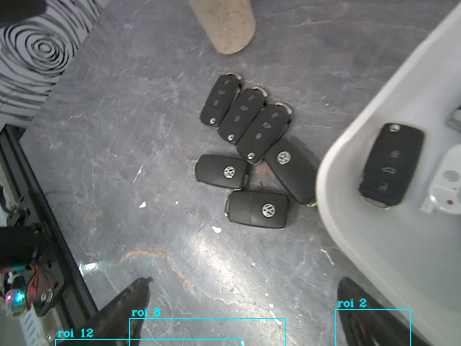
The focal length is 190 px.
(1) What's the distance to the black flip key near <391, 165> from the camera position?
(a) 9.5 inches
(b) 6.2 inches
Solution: b
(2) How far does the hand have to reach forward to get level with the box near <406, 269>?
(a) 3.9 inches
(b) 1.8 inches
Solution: b
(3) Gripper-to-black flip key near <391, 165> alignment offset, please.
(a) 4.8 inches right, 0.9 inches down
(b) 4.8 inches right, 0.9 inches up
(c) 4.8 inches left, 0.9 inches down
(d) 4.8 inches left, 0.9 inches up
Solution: b
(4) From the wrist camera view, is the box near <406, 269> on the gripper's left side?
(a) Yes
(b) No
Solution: b
